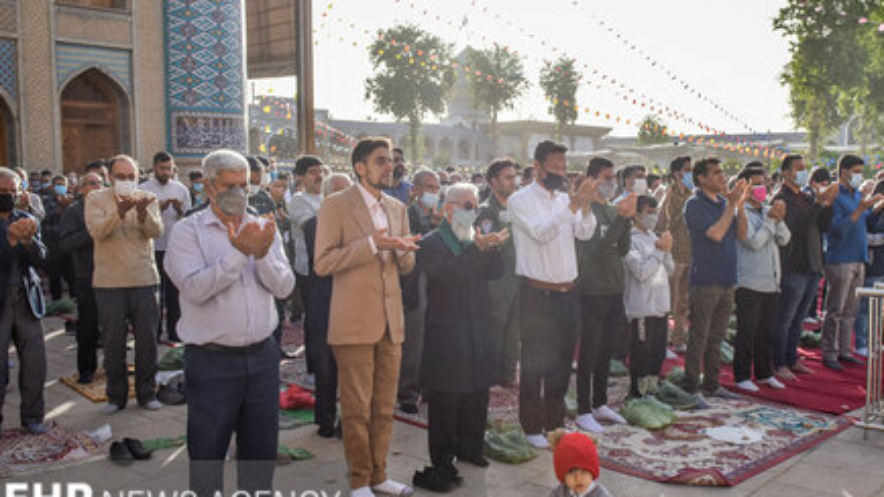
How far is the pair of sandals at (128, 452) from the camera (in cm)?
517.2
